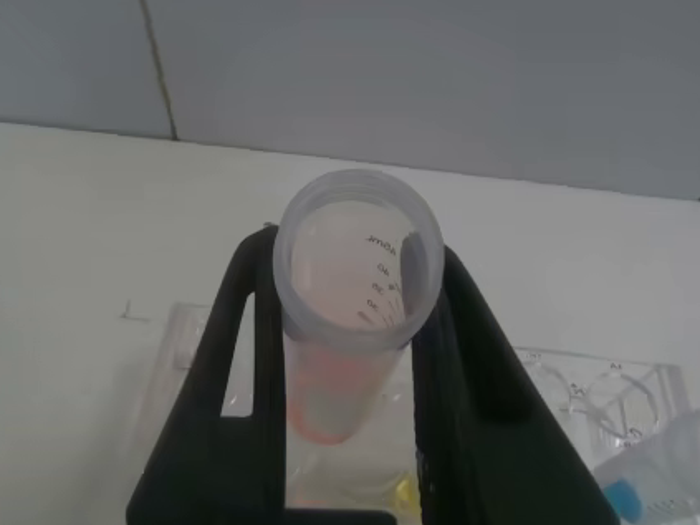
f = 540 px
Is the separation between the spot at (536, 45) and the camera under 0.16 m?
no
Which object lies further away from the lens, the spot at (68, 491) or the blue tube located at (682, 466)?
the spot at (68, 491)
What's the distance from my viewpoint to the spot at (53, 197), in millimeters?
382 mm
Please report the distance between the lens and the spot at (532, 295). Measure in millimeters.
362 mm
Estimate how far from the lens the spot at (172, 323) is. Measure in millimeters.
332 mm
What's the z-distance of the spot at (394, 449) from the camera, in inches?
11.3 in
